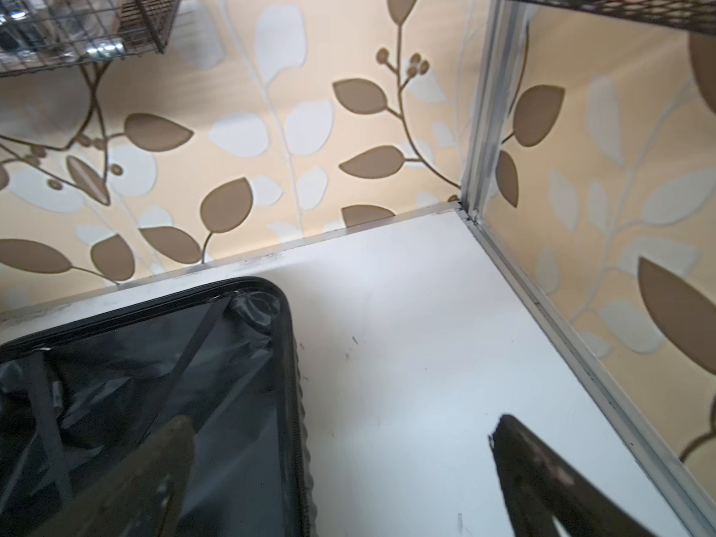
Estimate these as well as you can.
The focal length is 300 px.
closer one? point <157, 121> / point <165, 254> point <157, 121>
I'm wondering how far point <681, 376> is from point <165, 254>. 68.1 cm
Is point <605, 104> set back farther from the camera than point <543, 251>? no
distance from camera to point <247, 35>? 35.6 cm
